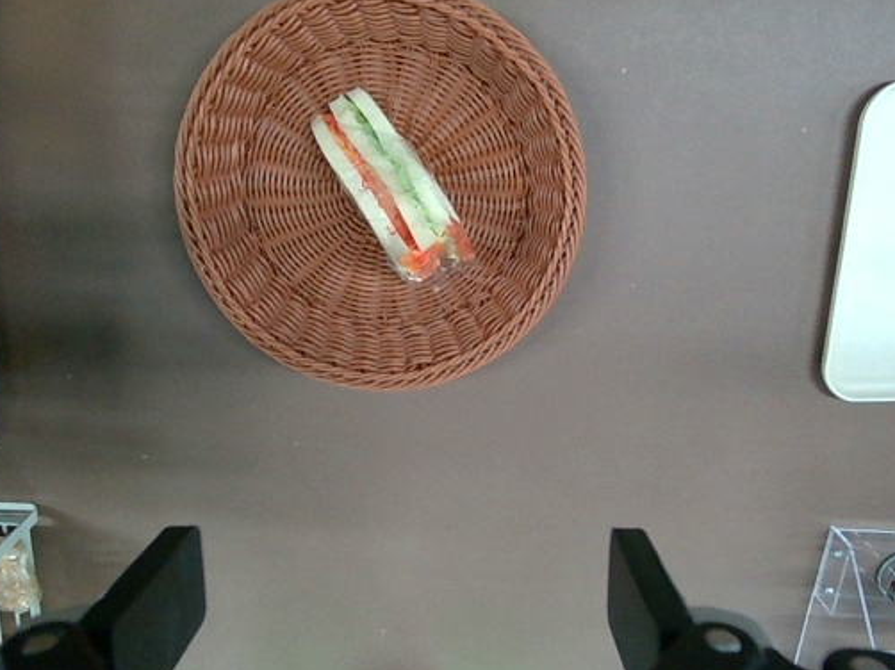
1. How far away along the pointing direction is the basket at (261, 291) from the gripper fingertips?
38.2 cm
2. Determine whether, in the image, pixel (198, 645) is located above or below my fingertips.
Below
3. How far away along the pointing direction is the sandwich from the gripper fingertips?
30.3 cm
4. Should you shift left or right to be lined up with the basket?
Left
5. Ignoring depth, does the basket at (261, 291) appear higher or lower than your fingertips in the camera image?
Higher
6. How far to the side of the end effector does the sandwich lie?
Left by 3.3 cm
